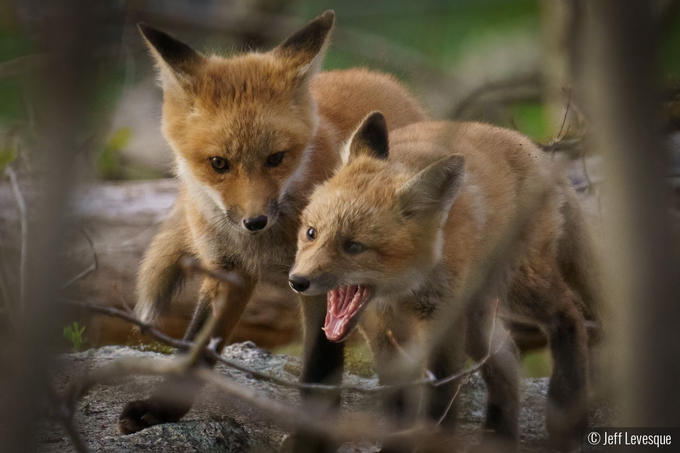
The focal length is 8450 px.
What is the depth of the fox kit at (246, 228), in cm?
572.7
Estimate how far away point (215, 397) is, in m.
5.021
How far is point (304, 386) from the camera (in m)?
5.467
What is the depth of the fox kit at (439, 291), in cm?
570.6
